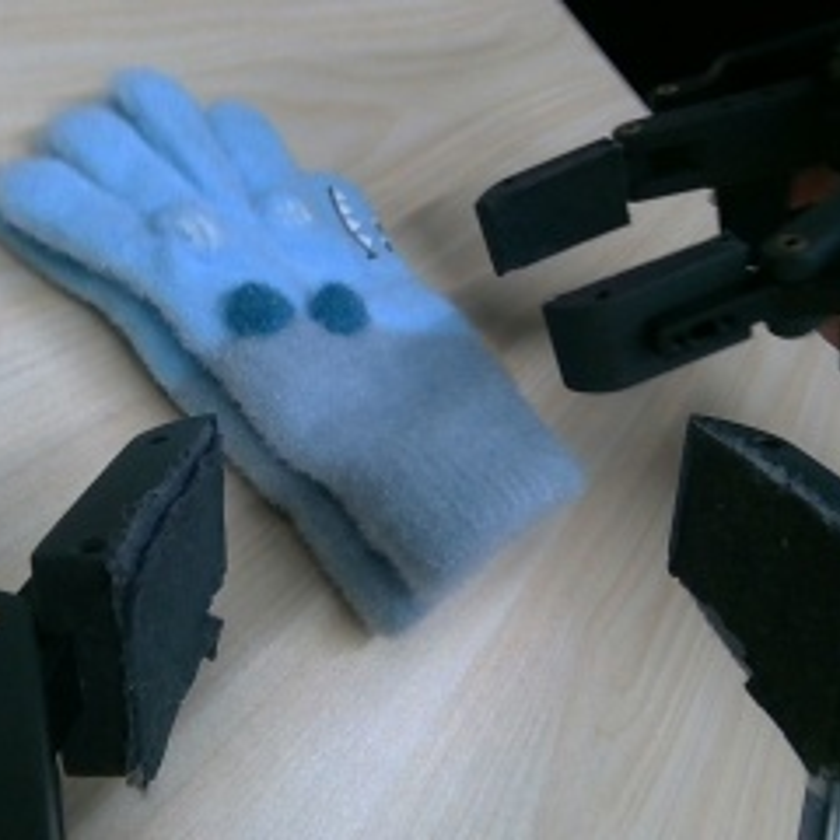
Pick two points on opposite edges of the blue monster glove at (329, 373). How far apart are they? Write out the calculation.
True size ≈ 12.6 cm
Edges: (77, 110), (496, 547)
Apparent size = sqrt((496 - 77)^2 + (547 - 110)^2) = 605 px
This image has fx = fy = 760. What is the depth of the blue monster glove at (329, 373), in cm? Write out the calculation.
Distance = focal length * true size / apparent size = 760 * 12.6 / 605 = 15.8 cm
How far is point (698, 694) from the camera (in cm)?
20.8
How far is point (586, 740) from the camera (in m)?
0.177
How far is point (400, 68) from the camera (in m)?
0.270
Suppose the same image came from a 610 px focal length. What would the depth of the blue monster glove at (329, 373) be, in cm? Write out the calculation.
Distance = focal length * true size / apparent size = 610 * 12.6 / 605 = 12.7 cm
